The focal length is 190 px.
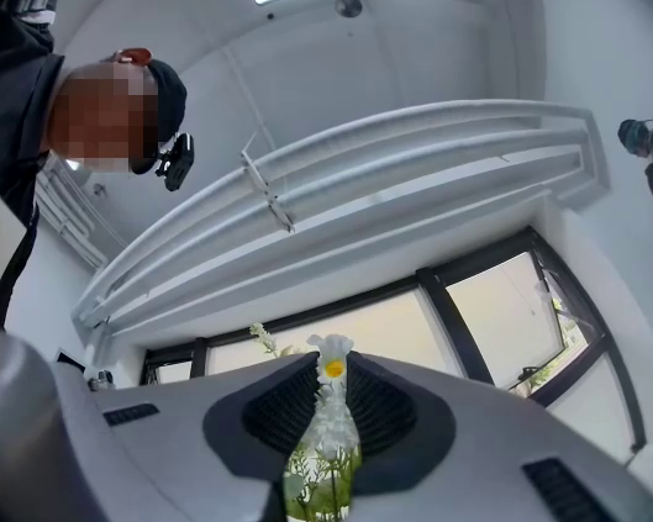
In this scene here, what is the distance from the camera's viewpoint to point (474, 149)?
0.69 m

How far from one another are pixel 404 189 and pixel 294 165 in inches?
22.46

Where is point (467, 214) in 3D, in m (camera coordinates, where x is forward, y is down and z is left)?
(0.805, -0.245, -0.728)

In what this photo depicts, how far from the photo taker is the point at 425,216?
90.8 cm

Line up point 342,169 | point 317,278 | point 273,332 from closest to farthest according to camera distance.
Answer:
1. point 342,169
2. point 317,278
3. point 273,332

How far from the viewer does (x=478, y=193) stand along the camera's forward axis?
0.86m

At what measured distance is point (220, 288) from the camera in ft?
3.58

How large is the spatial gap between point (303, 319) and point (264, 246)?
0.49m

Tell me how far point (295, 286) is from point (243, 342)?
677 mm

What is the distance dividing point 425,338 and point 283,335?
845mm

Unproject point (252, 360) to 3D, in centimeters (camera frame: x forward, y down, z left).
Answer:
(109.8, 65.5, 49.0)

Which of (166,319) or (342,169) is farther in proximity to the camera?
(166,319)

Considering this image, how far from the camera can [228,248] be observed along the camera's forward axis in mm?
913

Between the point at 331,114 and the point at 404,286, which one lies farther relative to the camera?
the point at 331,114

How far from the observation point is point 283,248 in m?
1.01

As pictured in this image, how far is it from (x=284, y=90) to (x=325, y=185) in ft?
3.65

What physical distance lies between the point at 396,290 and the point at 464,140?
87.8 centimetres

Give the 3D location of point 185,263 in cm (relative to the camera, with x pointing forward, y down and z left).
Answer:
(92.9, 1.4, 80.6)

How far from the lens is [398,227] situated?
926 mm

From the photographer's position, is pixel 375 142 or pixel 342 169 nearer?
pixel 375 142

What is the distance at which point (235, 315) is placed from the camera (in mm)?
1031

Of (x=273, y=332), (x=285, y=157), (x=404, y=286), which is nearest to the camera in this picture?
(x=285, y=157)

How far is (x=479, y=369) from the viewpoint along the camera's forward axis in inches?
23.71
